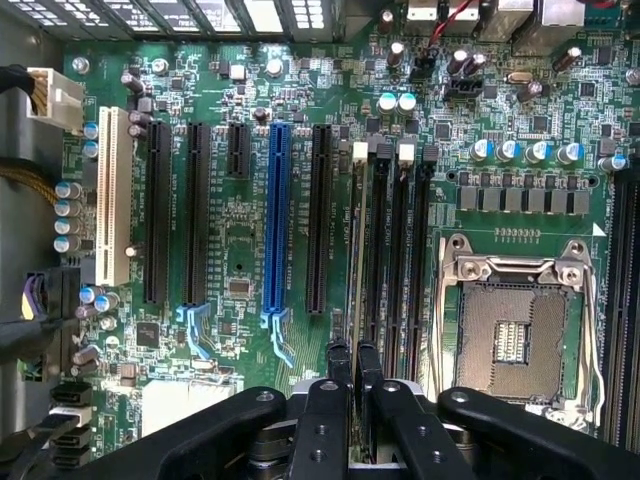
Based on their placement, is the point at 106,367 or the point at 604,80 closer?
the point at 604,80

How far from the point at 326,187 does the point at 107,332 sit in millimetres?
138

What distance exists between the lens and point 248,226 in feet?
0.650

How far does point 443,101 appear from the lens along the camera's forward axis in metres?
0.189

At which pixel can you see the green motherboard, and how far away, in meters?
(235, 251), 0.199 meters

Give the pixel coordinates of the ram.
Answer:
(356, 251)

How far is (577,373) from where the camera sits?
0.188 meters

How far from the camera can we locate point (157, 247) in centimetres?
19.1

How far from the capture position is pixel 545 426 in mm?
89

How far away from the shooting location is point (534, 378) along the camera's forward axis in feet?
0.620

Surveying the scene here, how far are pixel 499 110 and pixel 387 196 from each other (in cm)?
6.8

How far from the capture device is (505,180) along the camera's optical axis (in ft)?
0.616

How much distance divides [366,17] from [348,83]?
1.28 inches

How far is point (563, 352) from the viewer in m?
0.188

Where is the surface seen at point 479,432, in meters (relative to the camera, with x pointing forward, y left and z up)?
(0.096, -0.040, -0.046)

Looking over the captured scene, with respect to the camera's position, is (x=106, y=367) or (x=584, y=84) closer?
(x=584, y=84)

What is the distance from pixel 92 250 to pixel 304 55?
0.147 m

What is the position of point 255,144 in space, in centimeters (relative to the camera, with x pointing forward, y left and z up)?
(19.6, 3.2, 5.0)
